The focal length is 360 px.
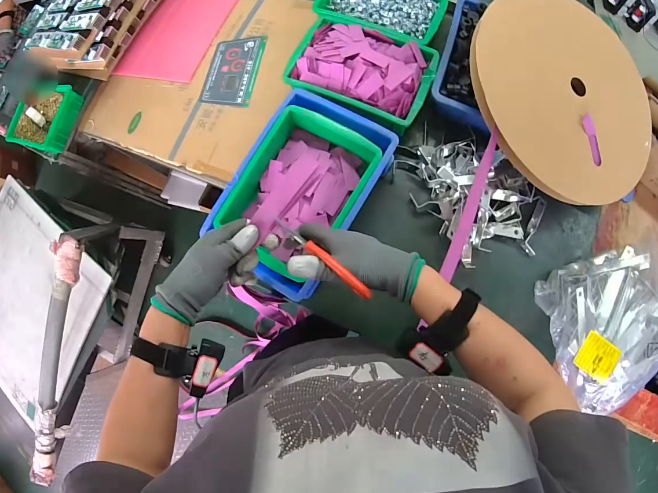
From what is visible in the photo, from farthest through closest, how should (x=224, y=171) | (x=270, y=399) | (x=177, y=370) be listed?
(x=224, y=171)
(x=177, y=370)
(x=270, y=399)

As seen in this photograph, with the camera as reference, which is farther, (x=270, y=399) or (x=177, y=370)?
(x=177, y=370)

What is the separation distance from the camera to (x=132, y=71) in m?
0.721

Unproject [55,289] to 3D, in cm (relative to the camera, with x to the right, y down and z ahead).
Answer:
(-50.7, 7.8, 51.7)

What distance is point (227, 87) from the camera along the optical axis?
2.256 feet

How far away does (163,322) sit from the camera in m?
0.345

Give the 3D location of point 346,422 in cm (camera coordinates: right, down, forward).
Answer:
(1.5, 12.0, 22.3)

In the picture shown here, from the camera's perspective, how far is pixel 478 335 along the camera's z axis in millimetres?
331

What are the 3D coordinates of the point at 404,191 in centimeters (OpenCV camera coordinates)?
(13.1, -9.4, 60.5)

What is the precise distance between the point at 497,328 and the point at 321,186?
13.69 inches

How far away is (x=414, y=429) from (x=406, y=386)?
48 millimetres

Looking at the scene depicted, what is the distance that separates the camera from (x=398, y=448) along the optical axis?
195 millimetres

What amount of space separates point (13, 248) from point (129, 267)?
521 millimetres

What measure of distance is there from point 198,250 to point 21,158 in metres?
1.811

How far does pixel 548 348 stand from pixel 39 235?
1190 millimetres

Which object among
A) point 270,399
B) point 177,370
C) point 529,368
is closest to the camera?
point 270,399

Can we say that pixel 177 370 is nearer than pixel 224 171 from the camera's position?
Yes

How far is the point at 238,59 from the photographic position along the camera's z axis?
69.1 centimetres

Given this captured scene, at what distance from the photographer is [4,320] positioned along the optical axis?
0.688 metres

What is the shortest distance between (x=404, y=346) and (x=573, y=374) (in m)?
0.356

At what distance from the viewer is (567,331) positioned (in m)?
0.483

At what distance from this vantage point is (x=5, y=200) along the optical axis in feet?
2.374
